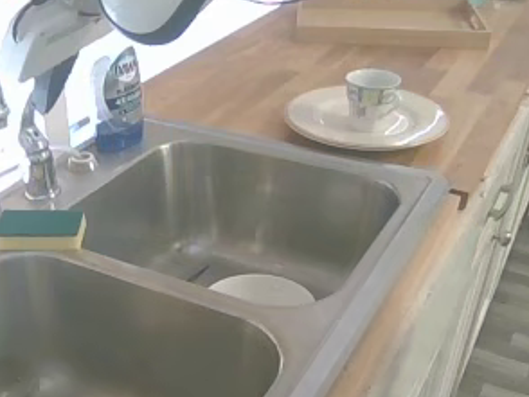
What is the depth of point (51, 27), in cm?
69.8
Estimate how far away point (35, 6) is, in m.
0.67
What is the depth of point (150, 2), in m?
0.58
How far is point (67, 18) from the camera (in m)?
0.71
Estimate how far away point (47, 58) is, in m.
0.74
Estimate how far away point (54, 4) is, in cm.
70.4
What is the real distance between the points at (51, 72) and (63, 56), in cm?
3.7
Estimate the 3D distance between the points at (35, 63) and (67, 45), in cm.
5.4
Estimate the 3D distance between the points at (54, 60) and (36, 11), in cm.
7.7
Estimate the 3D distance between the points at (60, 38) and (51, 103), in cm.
12.4
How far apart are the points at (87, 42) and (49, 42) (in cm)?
8.2
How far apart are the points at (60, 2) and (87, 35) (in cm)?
7.4
